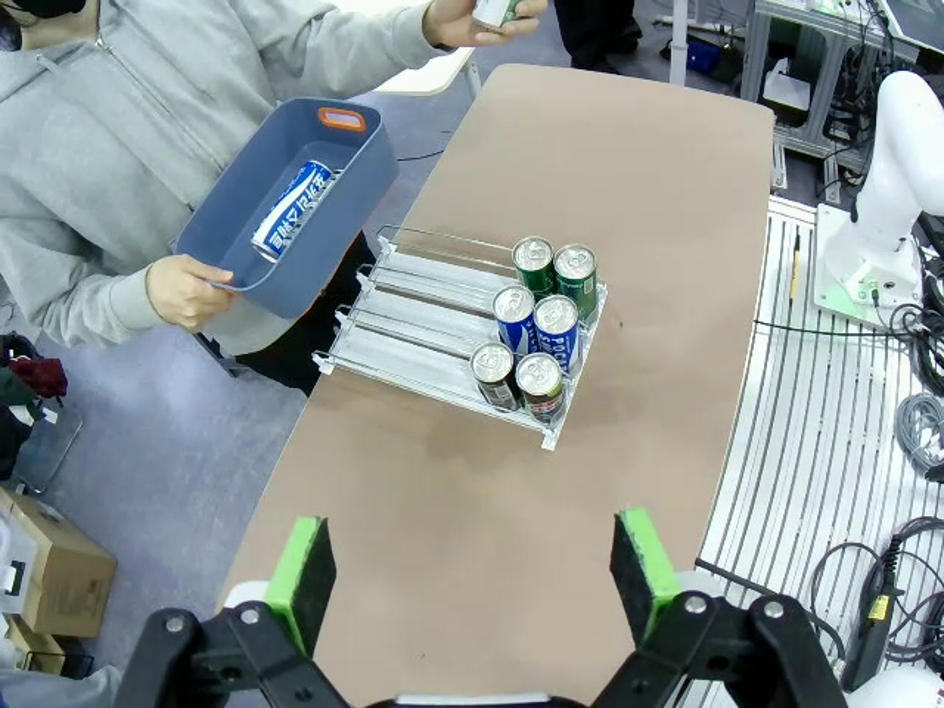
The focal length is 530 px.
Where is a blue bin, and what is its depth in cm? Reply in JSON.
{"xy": [339, 133], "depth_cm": 68.5}
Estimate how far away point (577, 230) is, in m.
0.818
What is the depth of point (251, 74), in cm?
64.0
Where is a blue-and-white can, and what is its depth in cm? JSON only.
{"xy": [286, 217], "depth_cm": 64.0}
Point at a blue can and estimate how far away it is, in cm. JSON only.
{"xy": [555, 313], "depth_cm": 60.4}
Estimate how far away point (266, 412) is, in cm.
184.1
